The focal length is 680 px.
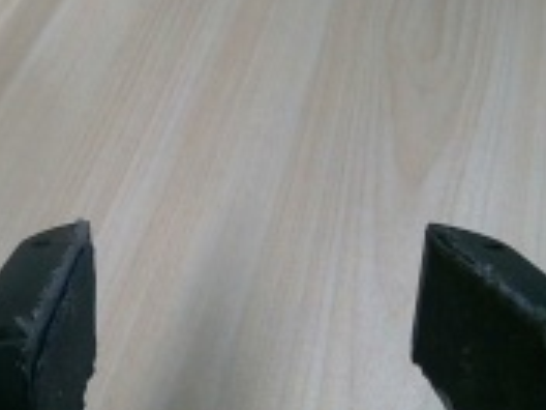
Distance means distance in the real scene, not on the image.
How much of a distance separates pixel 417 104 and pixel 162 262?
0.099 m

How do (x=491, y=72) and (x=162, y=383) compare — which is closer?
(x=162, y=383)

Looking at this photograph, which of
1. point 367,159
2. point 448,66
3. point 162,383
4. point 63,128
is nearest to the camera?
point 162,383

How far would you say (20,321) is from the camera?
0.068 metres

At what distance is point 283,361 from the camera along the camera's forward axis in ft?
0.533

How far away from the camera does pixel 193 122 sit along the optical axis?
0.193m

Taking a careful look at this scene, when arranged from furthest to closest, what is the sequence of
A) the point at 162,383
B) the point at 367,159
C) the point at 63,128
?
1. the point at 367,159
2. the point at 63,128
3. the point at 162,383

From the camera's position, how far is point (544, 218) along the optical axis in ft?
0.682

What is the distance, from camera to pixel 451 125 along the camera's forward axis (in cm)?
21.7

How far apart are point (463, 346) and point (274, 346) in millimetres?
87

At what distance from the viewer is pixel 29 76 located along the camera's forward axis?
0.187m

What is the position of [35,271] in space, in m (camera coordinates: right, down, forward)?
(-0.029, 0.008, 0.078)

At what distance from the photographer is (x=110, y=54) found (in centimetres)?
19.8

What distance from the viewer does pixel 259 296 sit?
170 millimetres

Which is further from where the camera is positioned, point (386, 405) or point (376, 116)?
point (376, 116)

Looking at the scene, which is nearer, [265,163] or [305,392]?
[305,392]

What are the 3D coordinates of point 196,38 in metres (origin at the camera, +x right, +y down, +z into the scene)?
(-0.024, -0.051, 0.210)

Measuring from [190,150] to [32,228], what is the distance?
49 millimetres

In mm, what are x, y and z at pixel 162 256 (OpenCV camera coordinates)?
(-28, 13, 169)

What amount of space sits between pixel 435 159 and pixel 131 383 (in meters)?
0.113

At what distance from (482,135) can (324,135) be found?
0.053 meters

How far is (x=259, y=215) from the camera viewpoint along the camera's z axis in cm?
18.2
